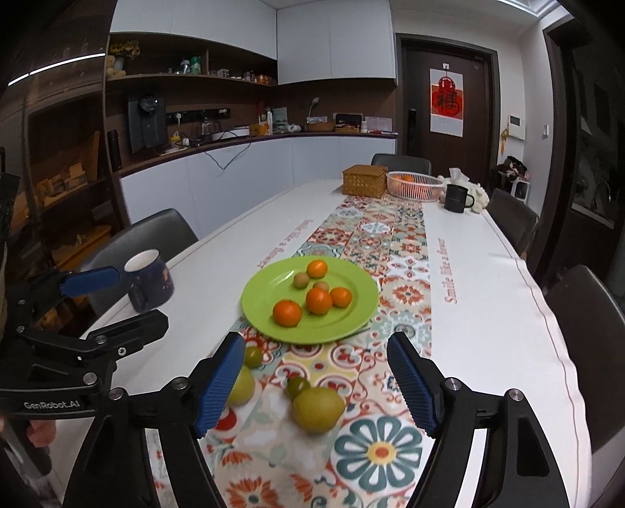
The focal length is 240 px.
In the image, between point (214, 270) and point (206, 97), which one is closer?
point (214, 270)

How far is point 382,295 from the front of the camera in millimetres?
395

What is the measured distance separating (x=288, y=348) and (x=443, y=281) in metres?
0.315

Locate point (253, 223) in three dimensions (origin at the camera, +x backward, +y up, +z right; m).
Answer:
(-0.692, 0.135, -0.185)

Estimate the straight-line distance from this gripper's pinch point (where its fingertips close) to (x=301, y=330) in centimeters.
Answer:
19.4

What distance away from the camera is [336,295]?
355mm

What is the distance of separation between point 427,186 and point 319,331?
0.758 meters

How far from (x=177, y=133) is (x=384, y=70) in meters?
1.573

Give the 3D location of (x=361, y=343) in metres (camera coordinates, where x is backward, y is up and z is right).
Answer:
(-0.310, -0.100, 0.061)

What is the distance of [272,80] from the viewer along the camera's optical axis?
1.698m

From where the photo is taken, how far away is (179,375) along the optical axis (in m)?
0.261

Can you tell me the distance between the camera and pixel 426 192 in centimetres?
82.5

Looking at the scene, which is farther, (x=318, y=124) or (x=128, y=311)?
(x=318, y=124)

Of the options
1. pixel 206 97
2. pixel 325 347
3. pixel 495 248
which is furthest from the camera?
pixel 206 97

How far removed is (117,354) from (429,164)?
4.845ft

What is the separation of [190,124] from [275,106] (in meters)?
1.072

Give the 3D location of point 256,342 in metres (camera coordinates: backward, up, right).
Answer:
(-0.317, -0.102, -0.083)

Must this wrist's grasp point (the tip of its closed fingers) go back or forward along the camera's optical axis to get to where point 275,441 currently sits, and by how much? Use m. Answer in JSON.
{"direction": "forward", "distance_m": 0.069}

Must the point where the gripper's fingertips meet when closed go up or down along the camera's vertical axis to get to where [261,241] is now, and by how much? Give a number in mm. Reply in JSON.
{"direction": "up", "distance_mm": 106}

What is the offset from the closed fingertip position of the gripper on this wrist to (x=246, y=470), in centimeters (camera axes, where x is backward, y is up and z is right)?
(-3.8, -16.1, -6.9)

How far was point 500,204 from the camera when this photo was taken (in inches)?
27.61

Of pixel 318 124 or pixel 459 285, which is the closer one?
pixel 459 285

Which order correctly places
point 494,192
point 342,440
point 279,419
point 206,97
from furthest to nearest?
point 206,97 > point 494,192 > point 279,419 > point 342,440

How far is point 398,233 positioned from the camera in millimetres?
604

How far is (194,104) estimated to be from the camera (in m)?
1.266

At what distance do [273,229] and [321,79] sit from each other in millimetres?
1689

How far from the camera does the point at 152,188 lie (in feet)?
2.787
